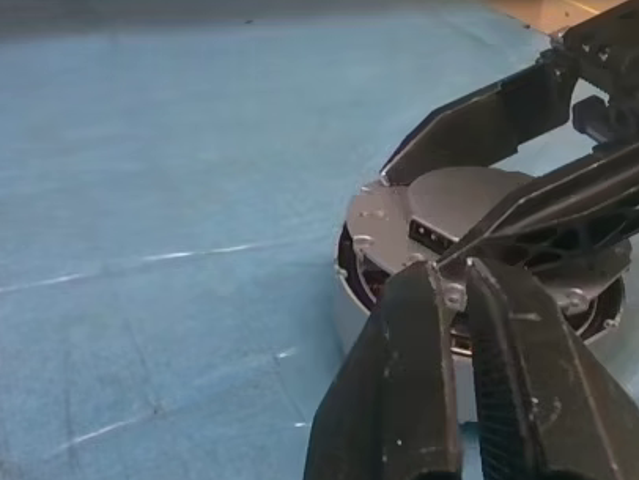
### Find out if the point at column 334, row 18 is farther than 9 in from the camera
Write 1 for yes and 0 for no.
1

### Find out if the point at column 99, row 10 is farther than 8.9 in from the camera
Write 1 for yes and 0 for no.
1

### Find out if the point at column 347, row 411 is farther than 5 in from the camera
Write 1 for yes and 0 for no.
0

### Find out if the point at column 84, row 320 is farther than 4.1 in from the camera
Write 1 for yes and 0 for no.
1

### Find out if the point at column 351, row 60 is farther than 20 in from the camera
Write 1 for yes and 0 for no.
0

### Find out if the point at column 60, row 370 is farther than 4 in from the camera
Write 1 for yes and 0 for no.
1

